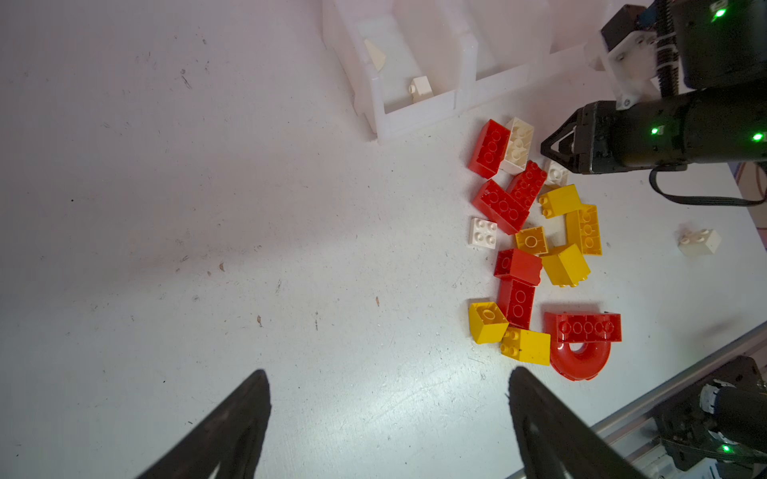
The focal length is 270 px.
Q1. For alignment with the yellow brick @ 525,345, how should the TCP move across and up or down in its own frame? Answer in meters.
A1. right 0.157 and down 0.146

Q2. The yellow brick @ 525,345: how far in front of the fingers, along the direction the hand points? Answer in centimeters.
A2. 15.1

